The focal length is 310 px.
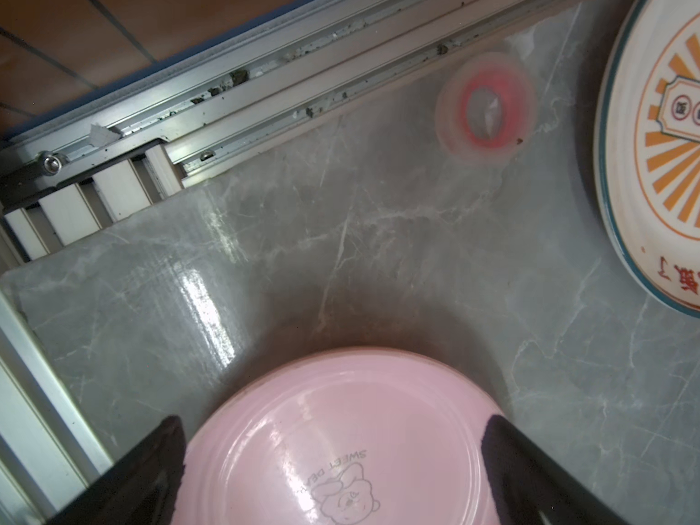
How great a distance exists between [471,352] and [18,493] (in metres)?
0.26

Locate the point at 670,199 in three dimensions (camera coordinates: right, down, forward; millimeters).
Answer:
(187, -35, 189)

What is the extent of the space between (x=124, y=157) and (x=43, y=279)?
0.07 metres

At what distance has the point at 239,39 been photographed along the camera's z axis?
168mm

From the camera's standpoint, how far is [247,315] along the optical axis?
0.536 feet

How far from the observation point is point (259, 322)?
165 mm

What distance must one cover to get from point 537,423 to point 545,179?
0.14 metres

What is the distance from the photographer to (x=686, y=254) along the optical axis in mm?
193

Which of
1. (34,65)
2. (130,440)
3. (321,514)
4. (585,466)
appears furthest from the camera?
(585,466)

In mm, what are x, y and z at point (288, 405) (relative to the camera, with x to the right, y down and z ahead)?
(-34, 72, 166)

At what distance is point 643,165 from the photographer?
0.595ft

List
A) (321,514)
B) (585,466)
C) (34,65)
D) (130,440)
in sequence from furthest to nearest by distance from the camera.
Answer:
(585,466) → (321,514) → (130,440) → (34,65)

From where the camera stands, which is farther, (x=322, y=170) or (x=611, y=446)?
(x=611, y=446)

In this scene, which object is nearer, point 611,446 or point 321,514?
point 321,514

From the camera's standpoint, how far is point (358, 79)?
0.18 metres

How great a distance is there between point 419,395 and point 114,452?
17.0 centimetres

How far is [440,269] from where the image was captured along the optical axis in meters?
0.18

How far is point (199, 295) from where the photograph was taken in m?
0.16

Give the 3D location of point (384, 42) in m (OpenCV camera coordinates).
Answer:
(0.019, -0.117, 0.175)

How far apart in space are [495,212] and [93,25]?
21.1 centimetres

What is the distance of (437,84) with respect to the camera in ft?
0.53

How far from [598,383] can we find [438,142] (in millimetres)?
181

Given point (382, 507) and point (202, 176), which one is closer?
point (202, 176)
